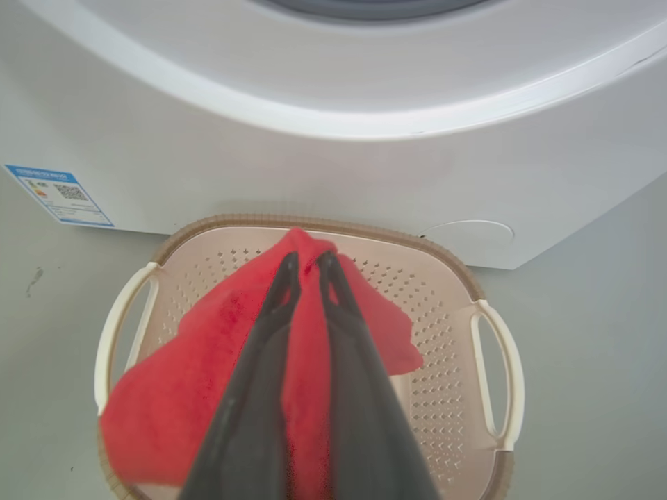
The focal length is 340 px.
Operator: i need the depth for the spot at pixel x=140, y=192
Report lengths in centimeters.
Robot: 34.5 cm from the camera.
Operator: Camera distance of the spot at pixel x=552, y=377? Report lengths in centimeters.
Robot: 45.2 cm.
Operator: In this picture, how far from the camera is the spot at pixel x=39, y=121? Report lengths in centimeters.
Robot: 26.1 cm.
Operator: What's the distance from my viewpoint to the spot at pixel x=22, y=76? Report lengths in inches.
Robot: Around 8.7 in.
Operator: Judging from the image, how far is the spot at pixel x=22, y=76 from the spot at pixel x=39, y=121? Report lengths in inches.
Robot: They're about 1.9 in apart.
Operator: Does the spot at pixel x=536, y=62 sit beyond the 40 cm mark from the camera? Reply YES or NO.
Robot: NO
